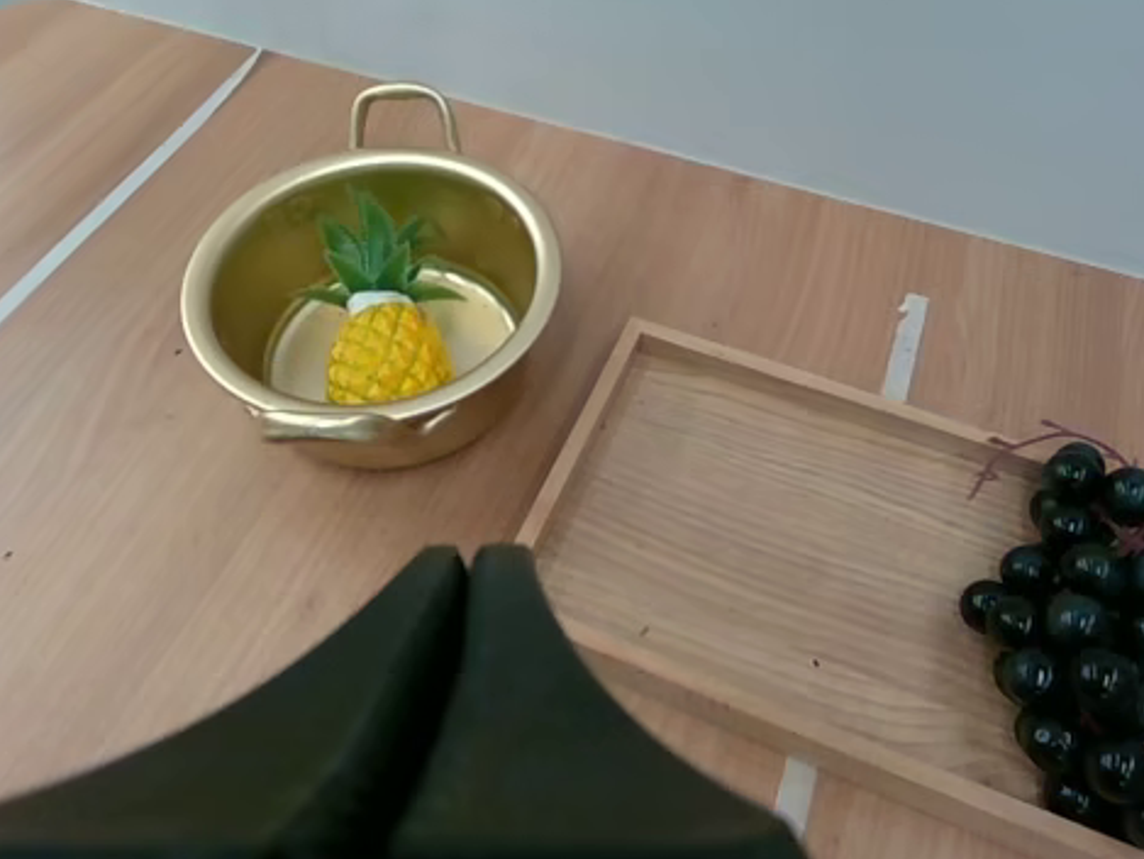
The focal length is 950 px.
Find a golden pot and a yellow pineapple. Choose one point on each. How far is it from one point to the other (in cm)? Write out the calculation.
Golden pot: at (262, 340), depth ≈ 46.0 cm
Yellow pineapple: at (386, 357), depth ≈ 42.6 cm
Offset across the image ≈ 6.8 cm
Depth offset = 46.0 - 42.6 = 3.4 cm
Distance = √(offset across the image² + depth offset²) = √(6.8² + 3.4²) = 7.6 cm
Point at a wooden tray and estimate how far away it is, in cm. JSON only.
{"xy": [759, 535], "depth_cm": 42.3}
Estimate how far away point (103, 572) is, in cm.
41.9
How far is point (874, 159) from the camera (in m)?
0.502
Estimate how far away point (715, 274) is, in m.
0.534
